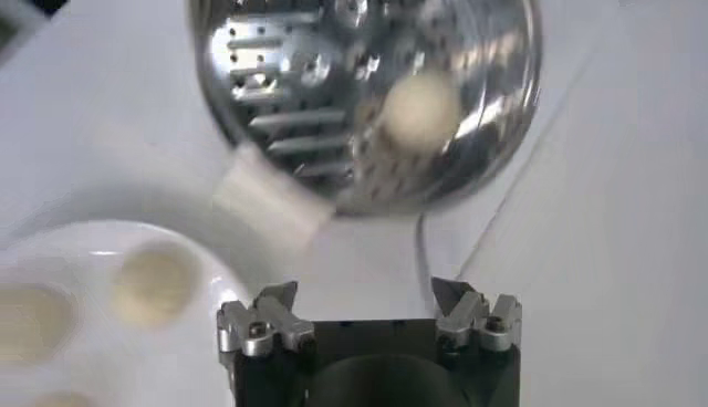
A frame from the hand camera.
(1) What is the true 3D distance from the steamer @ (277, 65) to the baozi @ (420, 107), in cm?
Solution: 13.3
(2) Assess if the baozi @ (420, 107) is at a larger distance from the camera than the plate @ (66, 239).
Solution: No
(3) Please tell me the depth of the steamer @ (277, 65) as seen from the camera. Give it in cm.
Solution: 32.4
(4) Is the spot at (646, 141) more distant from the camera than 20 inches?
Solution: Yes
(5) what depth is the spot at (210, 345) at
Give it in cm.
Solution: 43.4
